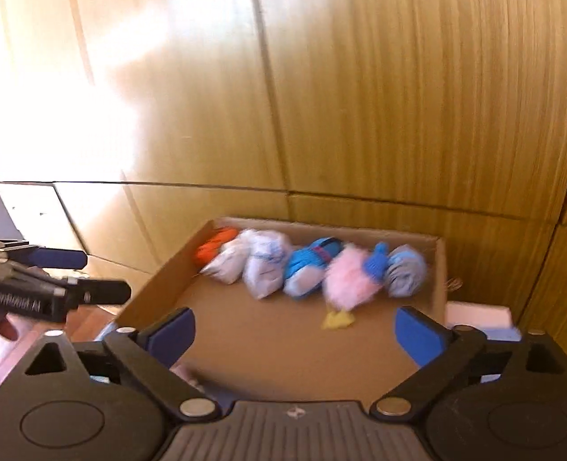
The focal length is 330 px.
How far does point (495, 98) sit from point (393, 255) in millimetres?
176

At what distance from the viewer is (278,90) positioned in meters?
0.324

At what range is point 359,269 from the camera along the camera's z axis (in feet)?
0.998

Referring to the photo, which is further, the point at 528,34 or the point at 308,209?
the point at 308,209

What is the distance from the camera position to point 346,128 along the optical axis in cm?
31.6

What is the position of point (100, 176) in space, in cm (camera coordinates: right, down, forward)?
(-33.2, -9.9, 53.6)

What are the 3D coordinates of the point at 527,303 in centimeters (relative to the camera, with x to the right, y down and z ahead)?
(29.9, 8.8, 32.4)

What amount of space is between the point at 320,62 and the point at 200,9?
14.5 centimetres

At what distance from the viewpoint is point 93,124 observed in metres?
0.465

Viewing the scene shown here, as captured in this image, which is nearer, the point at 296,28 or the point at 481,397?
the point at 481,397

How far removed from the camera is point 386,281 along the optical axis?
0.303 metres

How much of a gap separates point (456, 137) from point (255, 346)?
0.868ft

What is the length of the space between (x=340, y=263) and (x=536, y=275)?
236 mm

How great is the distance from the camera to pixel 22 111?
1.808 ft

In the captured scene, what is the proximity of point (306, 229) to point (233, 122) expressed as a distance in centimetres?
14.8

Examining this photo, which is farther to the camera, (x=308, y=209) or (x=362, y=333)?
(x=308, y=209)

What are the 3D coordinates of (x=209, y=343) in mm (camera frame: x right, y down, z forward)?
(-71, 106, 299)

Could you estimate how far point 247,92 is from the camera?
33.5 cm

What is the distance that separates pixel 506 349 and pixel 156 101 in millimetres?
431

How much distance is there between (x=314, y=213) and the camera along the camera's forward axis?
385 millimetres

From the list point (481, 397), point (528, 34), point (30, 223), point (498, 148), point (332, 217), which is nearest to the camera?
point (481, 397)

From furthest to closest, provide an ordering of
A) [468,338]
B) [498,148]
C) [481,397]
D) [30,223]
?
1. [30,223]
2. [498,148]
3. [468,338]
4. [481,397]

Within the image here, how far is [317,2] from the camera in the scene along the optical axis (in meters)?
0.253
